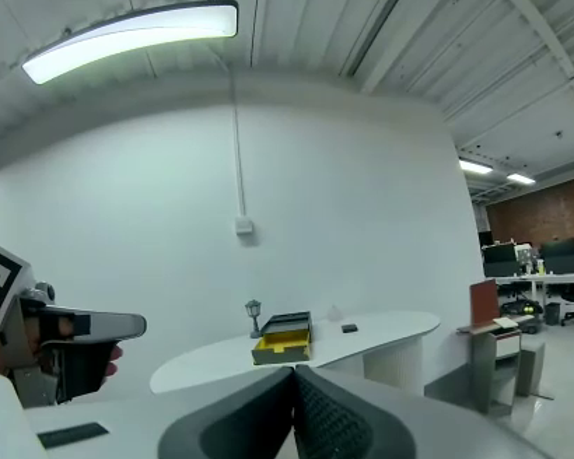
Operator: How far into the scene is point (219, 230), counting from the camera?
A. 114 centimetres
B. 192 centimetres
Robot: A.
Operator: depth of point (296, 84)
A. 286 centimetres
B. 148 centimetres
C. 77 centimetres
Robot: B.
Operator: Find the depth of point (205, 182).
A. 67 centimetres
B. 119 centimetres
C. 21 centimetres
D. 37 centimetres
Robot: B.
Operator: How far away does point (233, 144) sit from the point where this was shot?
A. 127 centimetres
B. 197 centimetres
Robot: A.
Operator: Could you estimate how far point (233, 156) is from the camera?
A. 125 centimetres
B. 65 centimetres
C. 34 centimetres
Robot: A.
